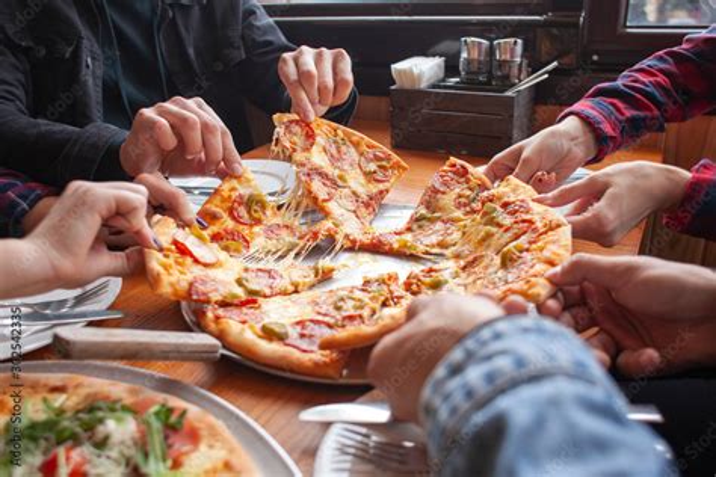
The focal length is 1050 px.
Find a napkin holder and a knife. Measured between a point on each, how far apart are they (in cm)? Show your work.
Napkin holder: pixel (459, 118), depth ≈ 130.5 cm
Knife: pixel (387, 417), depth ≈ 71.5 cm
Difference in the image plane ≈ 29.2 cm
Depth difference = 130.5 − 71.5 = 59.0 cm
Distance = √(difference in the image plane² + depth difference²) = √(29.2² + 59.0²) = 65.8 cm
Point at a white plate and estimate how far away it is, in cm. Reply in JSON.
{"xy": [263, 174], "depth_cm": 117.9}
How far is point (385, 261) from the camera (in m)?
0.985
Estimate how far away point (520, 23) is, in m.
1.467
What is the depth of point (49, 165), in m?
1.074
